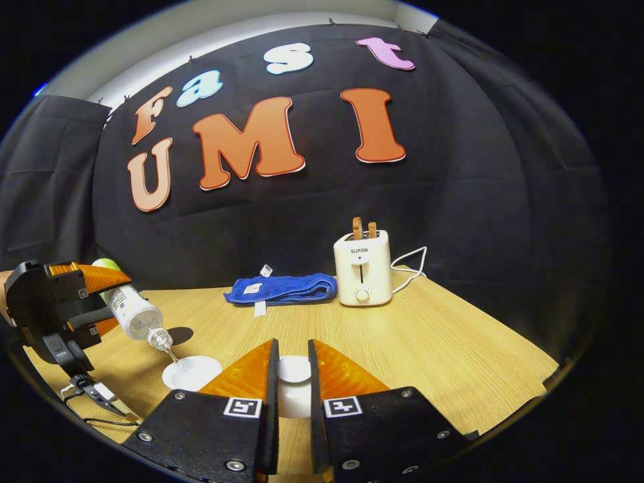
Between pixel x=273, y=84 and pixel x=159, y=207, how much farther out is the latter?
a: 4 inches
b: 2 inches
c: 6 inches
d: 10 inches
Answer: a
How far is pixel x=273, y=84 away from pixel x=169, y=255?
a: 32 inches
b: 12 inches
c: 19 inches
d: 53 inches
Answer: a
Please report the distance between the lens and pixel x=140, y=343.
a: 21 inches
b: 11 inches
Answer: b
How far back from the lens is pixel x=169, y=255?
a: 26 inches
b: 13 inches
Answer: a
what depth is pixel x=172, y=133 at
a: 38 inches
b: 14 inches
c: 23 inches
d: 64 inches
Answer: c
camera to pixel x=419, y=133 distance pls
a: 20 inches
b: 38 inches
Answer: a
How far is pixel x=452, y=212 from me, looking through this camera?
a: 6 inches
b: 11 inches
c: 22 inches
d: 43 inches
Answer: c
